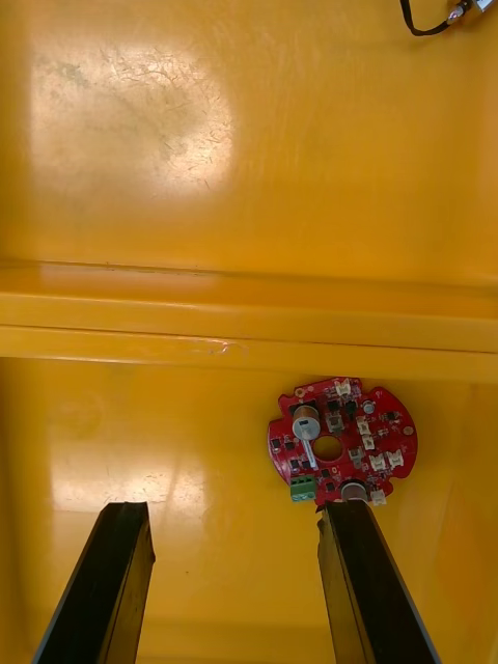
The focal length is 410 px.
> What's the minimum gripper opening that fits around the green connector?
16 mm
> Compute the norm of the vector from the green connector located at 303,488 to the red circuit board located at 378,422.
63 mm
